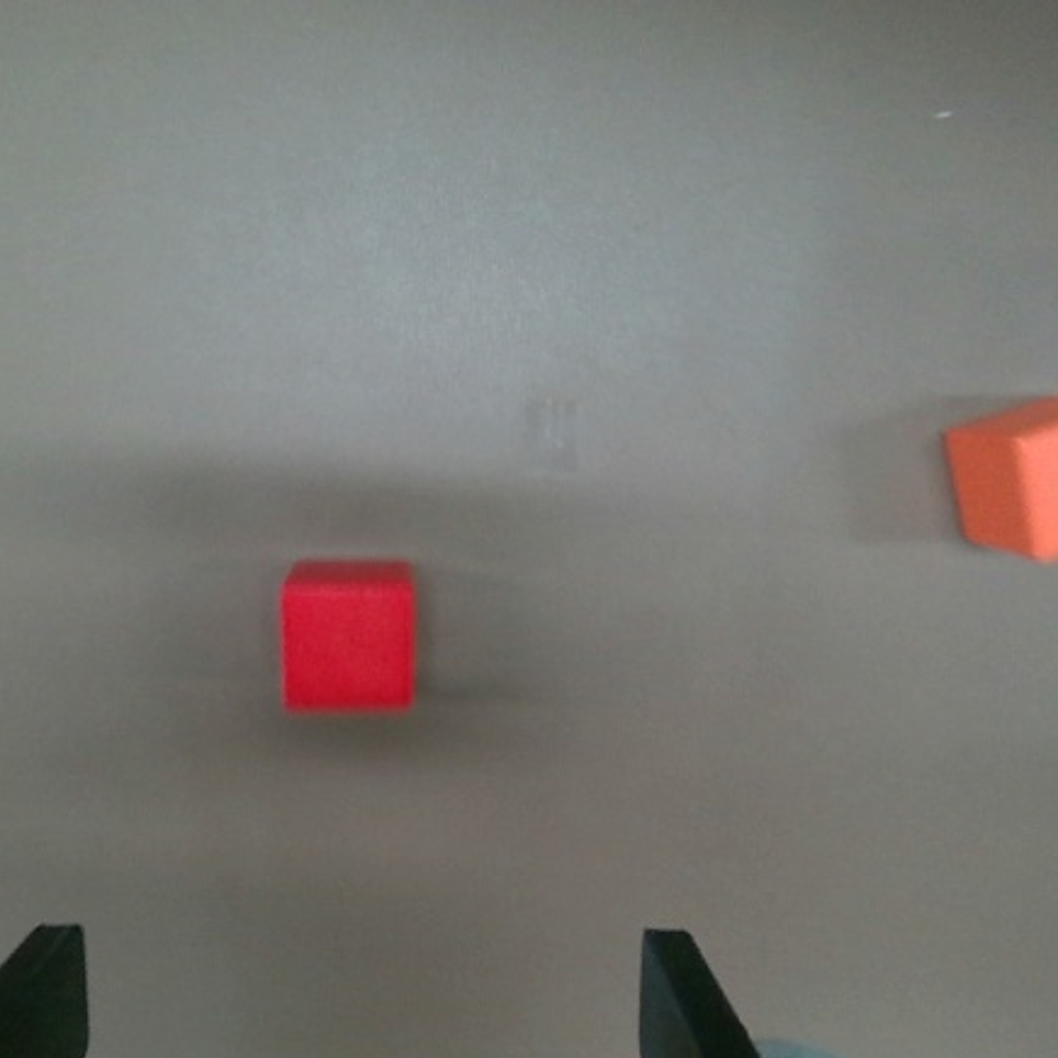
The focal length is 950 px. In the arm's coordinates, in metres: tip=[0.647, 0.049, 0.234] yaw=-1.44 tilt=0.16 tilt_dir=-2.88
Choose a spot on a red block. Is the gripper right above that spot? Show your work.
Red block: pixel (351, 609)
Where the gripper would land: (386, 630)
Offset right in the picture ≈ -0.013 m
Offset up in the picture ≈ 0.009 m
Picture right, in the arm's axes = (cos(yaw), sin(yaw)) = (cos(-1.44), sin(-1.44)) = (0.130, -0.991)
Picture up, in the arm's axes = (-sin(yaw), cos(yaw)) = (0.991, 0.130)
Move = offset right × picture right + offset up × picture up = -0.013 × (0.130, -0.991) + 0.009 × (0.991, 0.130) = (0.007, 0.014) m
Target = tip + move = (0.647, 0.049) + (0.007, 0.014) = (0.654, 0.063) m
Distance to move = √(0.007² + 0.014²) = 0.016 m
Lined up (within 0.02 m)? 0.016 < 0.02, so yes
